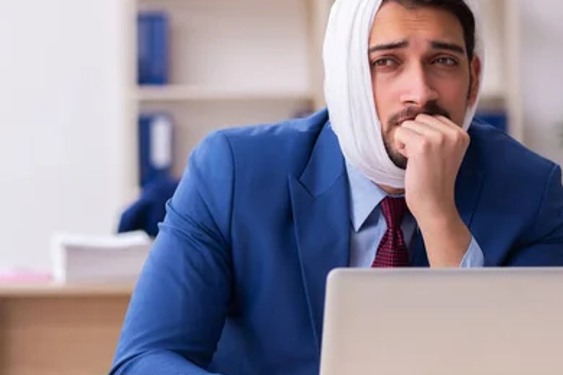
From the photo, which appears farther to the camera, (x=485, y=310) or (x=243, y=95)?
(x=243, y=95)

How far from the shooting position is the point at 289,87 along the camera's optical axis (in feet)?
18.6

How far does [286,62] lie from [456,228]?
13.0ft

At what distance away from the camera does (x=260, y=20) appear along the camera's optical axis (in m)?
5.69

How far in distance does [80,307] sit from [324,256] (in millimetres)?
1776

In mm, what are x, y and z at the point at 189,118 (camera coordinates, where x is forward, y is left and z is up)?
(5648, 381, 285)

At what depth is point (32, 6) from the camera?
5.65 metres

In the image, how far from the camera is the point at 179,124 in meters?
5.64

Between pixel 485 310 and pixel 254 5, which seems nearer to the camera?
pixel 485 310

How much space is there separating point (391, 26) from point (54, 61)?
400cm

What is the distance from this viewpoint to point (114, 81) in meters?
5.67

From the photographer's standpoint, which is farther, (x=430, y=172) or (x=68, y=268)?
(x=68, y=268)

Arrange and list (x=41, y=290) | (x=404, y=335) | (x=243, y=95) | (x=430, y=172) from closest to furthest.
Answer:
(x=404, y=335) < (x=430, y=172) < (x=41, y=290) < (x=243, y=95)

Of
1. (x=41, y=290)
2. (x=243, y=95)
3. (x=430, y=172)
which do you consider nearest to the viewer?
(x=430, y=172)

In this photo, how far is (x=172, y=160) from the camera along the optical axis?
5638mm

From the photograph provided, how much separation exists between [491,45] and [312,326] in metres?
4.08

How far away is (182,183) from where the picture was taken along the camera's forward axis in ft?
6.30

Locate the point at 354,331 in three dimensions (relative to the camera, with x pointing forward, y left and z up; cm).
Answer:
(124, -7, -13)

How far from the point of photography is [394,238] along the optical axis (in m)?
1.88

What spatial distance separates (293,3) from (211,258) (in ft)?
13.0

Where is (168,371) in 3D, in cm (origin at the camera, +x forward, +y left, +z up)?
(165, 14, -22)

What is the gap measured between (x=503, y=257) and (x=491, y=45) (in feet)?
13.0

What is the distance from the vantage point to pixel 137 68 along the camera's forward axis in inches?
217
